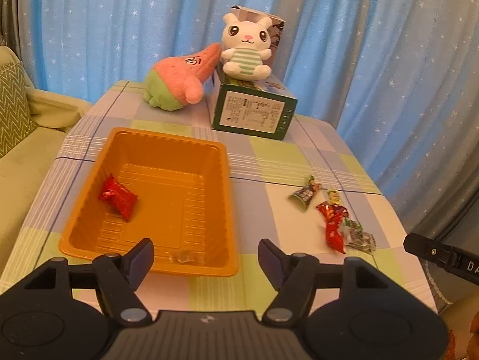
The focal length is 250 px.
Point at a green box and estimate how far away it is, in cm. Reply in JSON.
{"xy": [254, 114], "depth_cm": 60.4}
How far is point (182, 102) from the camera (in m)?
0.628
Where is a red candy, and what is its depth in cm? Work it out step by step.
Location: (118, 198)
Opposite edges: (111, 207), (127, 188)
Size in pixels = √((127 - 111)² + (207 - 188)²) = 25 px
True size ≈ 3.8 cm
Distance = focal length × true size / size in pixels = 250 × 3.8 / 25 = 38.0 cm
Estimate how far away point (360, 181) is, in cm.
60.2
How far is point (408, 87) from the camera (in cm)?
68.0
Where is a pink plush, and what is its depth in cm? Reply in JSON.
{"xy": [181, 77], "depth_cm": 59.7}
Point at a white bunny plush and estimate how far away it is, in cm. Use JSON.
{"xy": [245, 51], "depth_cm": 53.7}
